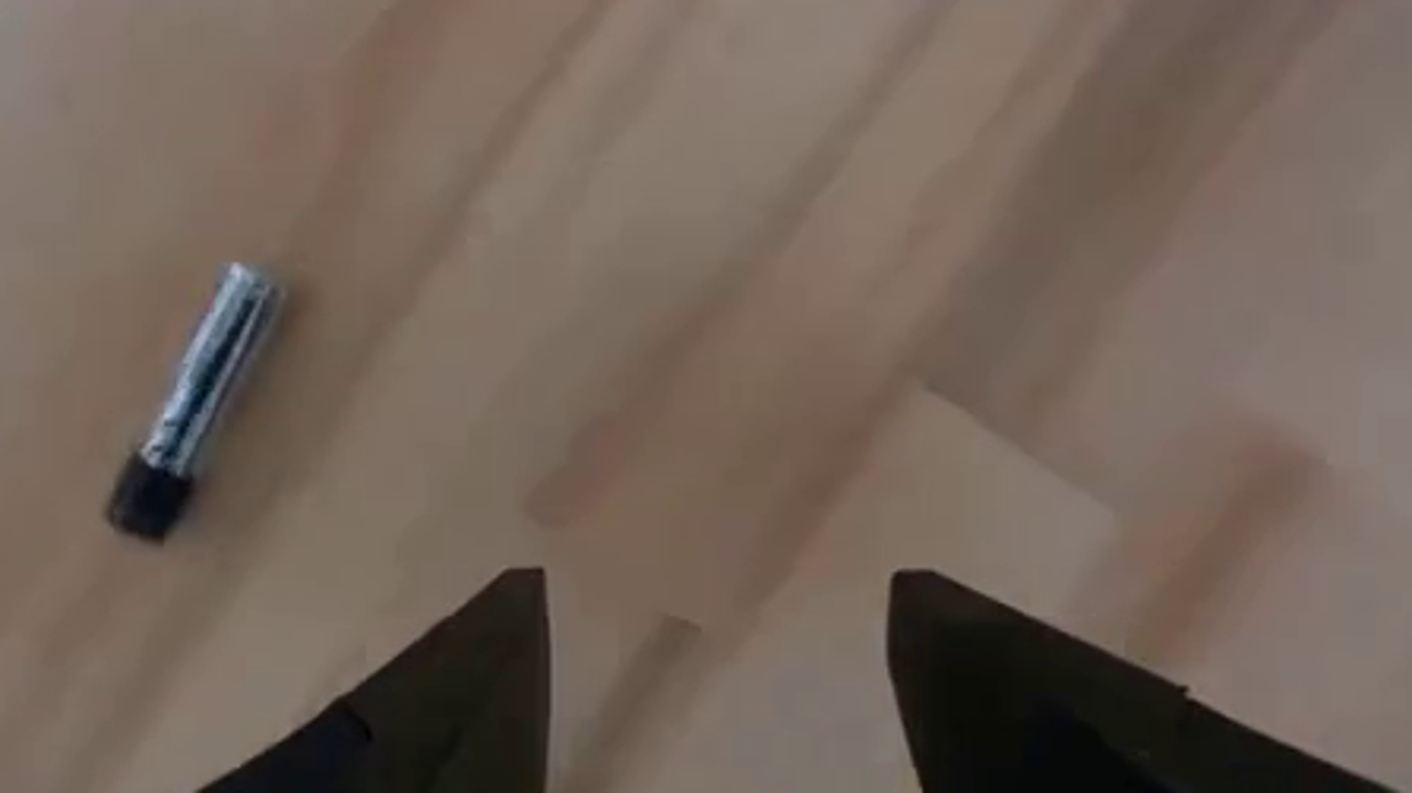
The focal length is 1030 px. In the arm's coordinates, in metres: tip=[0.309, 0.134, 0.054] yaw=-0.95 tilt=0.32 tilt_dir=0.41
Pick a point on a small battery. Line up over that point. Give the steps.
Small battery: at (159, 475)
Going straight down, the gripper lands at: (670, 546)
Error right in the picture ≈ -0.076 m
Error up in the picture ≈ 0.012 m
Picture right, in the arm's axes = (cos(yaw), sin(yaw)) = (cos(-0.95), sin(-0.95)) = (0.582, -0.813)
Picture up, in the arm's axes = (-sin(yaw), cos(yaw)) = (0.813, 0.582)
Move = error right * picture right + error up * picture up = -0.076 * (0.582, -0.813) + 0.012 * (0.813, 0.582) = (-0.034, 0.069) m
New position = tip + move = (0.309, 0.134) + (-0.034, 0.069) = (0.275, 0.203) m
Length of the move = sqrt((-0.034)^2 + 0.069^2) = 0.077 m
Lined up before the move (within 0.02 m)? 0.077 >= 0.02, so no
